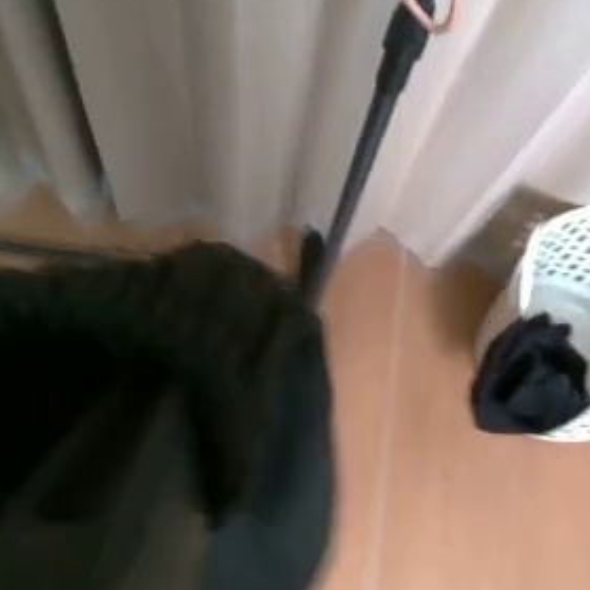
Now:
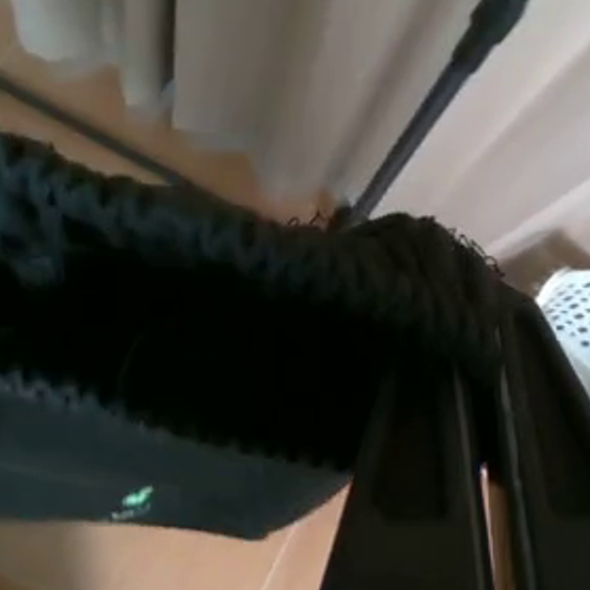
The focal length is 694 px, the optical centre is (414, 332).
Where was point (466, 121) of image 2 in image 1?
[399, 119]
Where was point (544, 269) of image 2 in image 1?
[520, 227]
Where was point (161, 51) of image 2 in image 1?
[85, 155]
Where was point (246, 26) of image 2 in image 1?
[158, 104]
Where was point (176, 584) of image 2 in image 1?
out of view
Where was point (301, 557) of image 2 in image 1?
[391, 574]
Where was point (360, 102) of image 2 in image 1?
[291, 135]
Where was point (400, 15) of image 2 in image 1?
[302, 44]
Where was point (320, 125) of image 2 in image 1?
[261, 170]
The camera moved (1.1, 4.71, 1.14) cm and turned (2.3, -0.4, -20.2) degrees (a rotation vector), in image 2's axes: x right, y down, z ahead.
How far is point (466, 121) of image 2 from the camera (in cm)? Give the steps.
Same point in image 1: (399, 119)
Lens distortion: small
Without the rotation = (399, 119) rotated by (-2.3, 0.4, 20.2) degrees = (473, 157)
Shift in y = 157 − 121 = 36 px
Pixels from centre = 157 − 332 = -175 px
Depth = (focal length × move down − pixels from centre × move ahead) ÷ shift = (694 × 4.71 − (-175) × 1.14) ÷ 36 = (3268.74 − (-199.5)) ÷ 36 = 3468.24 ÷ 36 = 96.3 cm
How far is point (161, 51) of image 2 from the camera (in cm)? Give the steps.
Same point in image 1: (85, 155)
Lens distortion: small
Without the rotation = (85, 155) rotated by (-2.3, 0.4, 20.2) degrees = (170, 84)
Shift in y = 84 − 51 = 33 px
Pixels from centre = 84 − 332 = -248 px
Depth = (focal length × move down − pixels from centre × move ahead) ÷ shift = (694 × 4.71 − (-248) × 1.14) ÷ 33 = (3268.74 − (-282.72)) ÷ 33 = 3551.46 ÷ 33 = 107.6 cm
